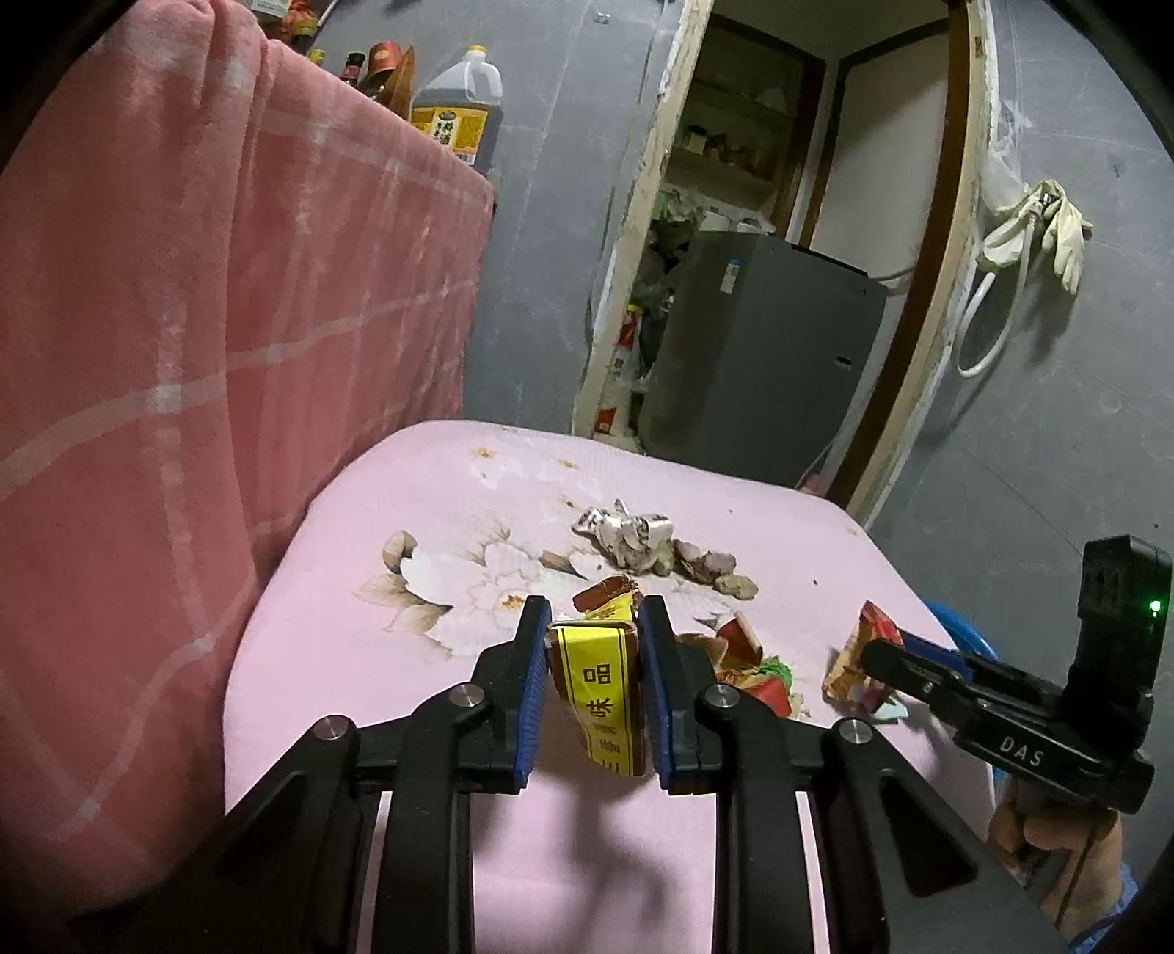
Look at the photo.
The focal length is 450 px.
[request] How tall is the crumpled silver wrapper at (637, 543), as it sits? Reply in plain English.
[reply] The crumpled silver wrapper at (637, 543) stands 3.2cm high.
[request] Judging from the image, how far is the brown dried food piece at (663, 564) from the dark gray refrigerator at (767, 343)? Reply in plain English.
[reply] A string stretched from the brown dried food piece at (663, 564) to the dark gray refrigerator at (767, 343) would measure 104.1cm.
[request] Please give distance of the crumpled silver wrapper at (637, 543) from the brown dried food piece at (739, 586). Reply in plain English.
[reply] Measured point to point, the crumpled silver wrapper at (637, 543) and the brown dried food piece at (739, 586) are 7.2cm apart.
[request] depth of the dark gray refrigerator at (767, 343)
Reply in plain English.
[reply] From the lens, the dark gray refrigerator at (767, 343) is about 110.4cm away.
